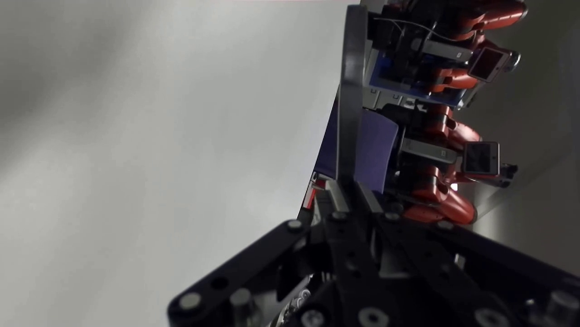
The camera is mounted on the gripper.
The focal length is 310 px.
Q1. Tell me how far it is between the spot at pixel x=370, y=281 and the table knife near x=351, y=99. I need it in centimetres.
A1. Approximately 9.2 centimetres

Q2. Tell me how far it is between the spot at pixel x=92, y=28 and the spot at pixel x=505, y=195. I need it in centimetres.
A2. Approximately 388.6 centimetres

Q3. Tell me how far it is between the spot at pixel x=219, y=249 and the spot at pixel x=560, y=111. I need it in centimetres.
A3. Approximately 375.5 centimetres

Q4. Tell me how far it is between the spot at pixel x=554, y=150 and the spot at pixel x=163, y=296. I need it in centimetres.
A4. Approximately 369.2 centimetres

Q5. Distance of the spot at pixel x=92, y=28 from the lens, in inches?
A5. Approximately 3.6 inches

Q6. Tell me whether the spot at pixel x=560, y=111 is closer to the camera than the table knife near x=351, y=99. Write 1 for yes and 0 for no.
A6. 0

